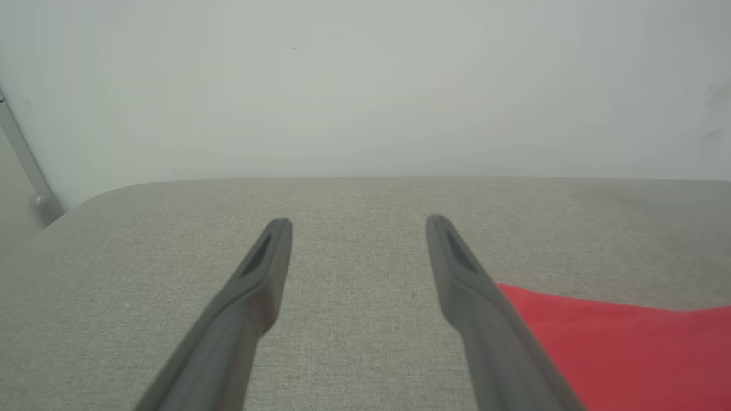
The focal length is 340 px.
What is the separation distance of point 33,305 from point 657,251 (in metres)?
0.599

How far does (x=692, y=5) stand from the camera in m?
0.548

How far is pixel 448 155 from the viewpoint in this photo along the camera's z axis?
691mm

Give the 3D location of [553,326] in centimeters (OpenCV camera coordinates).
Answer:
(14.4, 9.2, 25.5)

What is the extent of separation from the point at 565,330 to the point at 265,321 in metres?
0.251

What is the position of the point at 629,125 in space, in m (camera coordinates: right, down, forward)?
(0.534, -0.163, 0.659)

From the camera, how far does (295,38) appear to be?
580mm

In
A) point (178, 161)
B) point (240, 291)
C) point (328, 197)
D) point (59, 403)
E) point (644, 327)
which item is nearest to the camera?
point (240, 291)

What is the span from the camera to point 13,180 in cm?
65.7

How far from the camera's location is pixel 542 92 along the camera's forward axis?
62.6 centimetres

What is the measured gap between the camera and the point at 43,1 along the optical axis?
548mm

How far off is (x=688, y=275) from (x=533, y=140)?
0.421m

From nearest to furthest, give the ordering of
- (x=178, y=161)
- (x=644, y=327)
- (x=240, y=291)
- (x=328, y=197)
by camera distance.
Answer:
(x=240, y=291), (x=644, y=327), (x=328, y=197), (x=178, y=161)

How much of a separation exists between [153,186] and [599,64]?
31.11 inches

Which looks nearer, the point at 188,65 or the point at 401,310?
the point at 401,310

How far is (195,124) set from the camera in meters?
0.660

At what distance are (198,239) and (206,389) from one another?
343mm

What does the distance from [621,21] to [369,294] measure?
65.7 centimetres

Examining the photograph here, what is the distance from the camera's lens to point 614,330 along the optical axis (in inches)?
9.67

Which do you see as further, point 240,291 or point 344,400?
point 344,400

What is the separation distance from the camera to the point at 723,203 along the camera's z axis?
0.438 metres

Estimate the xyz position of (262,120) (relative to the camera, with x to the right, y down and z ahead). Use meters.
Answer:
(-0.197, -0.164, 0.654)
